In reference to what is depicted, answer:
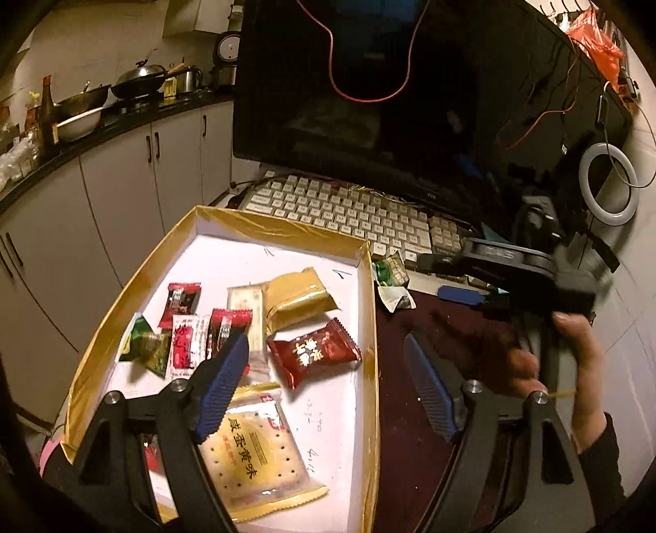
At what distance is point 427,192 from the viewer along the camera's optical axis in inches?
15.66

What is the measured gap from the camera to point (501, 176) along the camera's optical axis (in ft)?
1.083

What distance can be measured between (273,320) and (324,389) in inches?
3.01

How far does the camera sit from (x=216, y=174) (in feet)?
4.742

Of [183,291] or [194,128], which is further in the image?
[194,128]

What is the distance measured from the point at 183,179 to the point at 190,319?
125.0 cm

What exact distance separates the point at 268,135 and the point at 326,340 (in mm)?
337

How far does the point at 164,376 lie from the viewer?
16.5cm

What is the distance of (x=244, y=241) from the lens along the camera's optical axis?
31.3 cm

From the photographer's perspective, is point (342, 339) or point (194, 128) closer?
point (342, 339)

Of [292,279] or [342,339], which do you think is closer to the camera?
[342,339]

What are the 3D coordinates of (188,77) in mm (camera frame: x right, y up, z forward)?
(-931, 1312, 1137)

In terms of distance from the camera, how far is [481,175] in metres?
0.343

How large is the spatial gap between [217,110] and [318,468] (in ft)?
5.309

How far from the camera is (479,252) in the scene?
0.528ft

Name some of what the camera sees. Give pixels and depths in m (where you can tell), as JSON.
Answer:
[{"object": "dark monitor", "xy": [410, 102], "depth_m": 0.289}, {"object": "tan packet", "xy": [297, 295], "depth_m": 0.232}, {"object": "red candy packet", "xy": [313, 350], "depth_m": 0.197}, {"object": "shallow gold-edged box", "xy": [373, 328], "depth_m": 0.215}, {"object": "ring light", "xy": [608, 184]}, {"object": "yellow cracker pack", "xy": [254, 451], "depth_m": 0.135}]

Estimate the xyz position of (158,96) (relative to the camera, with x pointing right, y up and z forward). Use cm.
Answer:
(-90.3, 94.1, 88.3)

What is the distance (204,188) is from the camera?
4.509 ft
